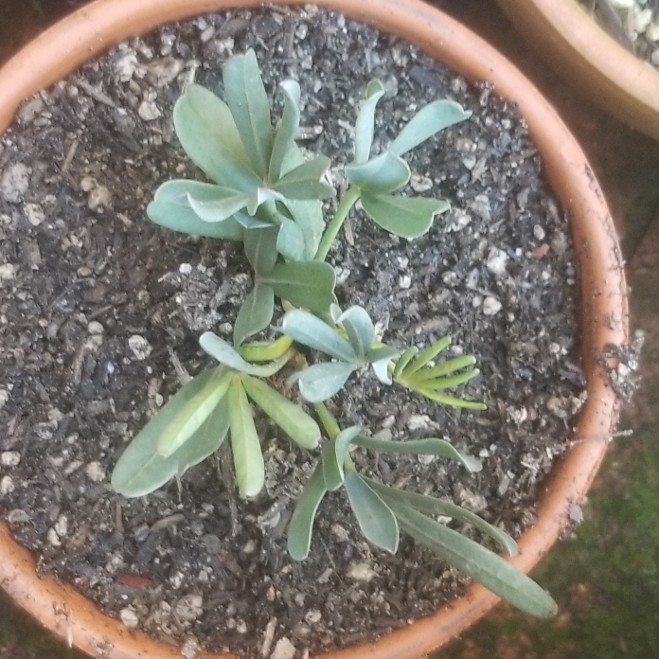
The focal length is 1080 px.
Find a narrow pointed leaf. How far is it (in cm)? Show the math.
Location: (476, 561)
Endpoints: (389, 503), (554, 613)
Size in the image = √((554 - 389)² + (613 - 503)²) = 198 px
Real size ≈ 5.6 cm
Distance = focal length · real size / size in the image = 1080 · 5.6 / 198 = 30.5 cm
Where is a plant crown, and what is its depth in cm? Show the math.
Location: (309, 323)
Endpoints: (229, 62), (373, 543)
Size in the image = √((373 - 229)² + (543 - 62)²) = 502 px
Real size ≈ 14.3 cm
Distance = focal length · real size / size in the image = 1080 · 14.3 / 502 = 30.8 cm
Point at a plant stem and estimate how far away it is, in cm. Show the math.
Location: (337, 222)
Endpoints: (317, 259), (355, 187)
Size in the image = √((355 - 317)² + (259 - 187)²) = 81 px
Real size ≈ 2.4 cm
Distance = focal length · real size / size in the image = 1080 · 2.4 / 81 = 32.0 cm
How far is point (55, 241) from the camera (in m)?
0.364
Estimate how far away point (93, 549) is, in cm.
36.4
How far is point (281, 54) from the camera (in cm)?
37.2
